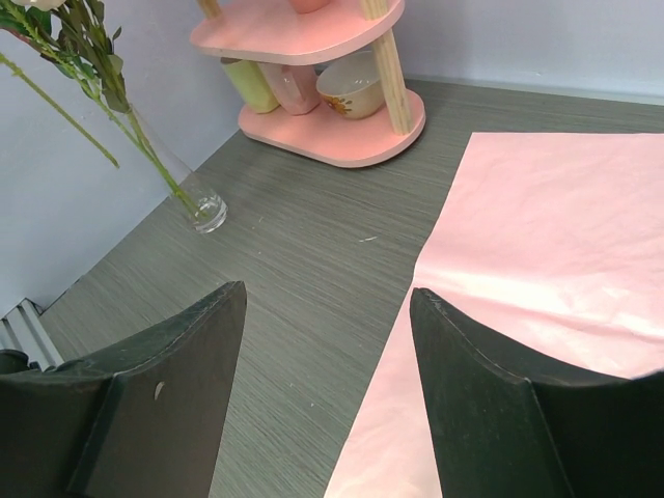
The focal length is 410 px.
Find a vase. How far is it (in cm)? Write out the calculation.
Pixel: (197, 199)
Edges: (129, 112), (218, 226)
Size in pixels = √((218 − 129)² + (226 − 112)²) = 145 px
Actual size ≈ 20.4 cm
Depth = focal length × actual size ÷ size in pixels = 410 × 20.4 ÷ 145 = 57.7 cm
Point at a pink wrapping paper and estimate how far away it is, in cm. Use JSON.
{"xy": [545, 244], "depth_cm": 42.8}
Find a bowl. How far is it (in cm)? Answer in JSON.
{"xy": [349, 85], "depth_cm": 59.4}
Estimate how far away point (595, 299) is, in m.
0.38
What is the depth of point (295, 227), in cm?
58.1
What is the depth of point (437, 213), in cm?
50.6
